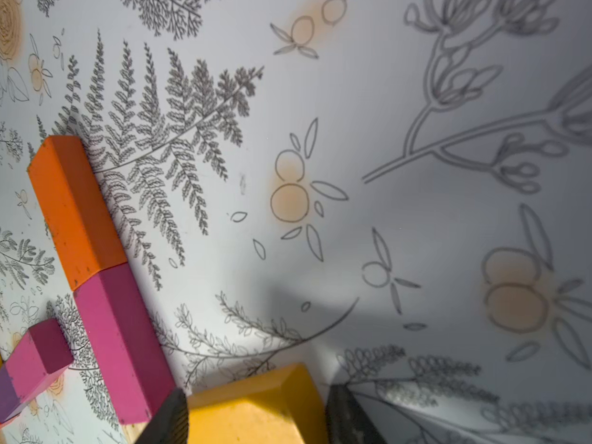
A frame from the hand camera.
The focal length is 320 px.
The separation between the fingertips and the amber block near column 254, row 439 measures 0.012 m.
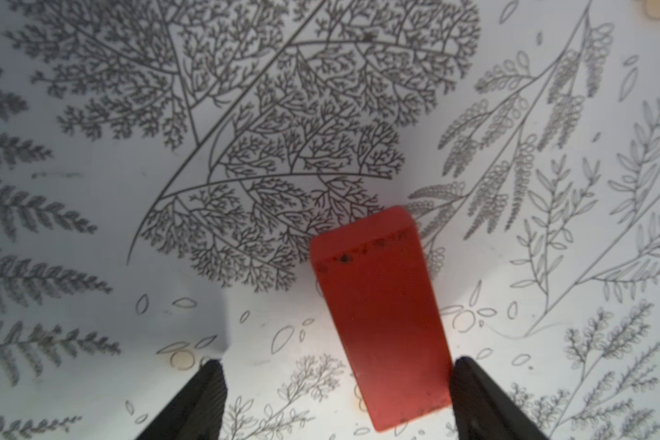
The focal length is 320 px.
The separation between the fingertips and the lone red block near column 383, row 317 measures 0.023 m.
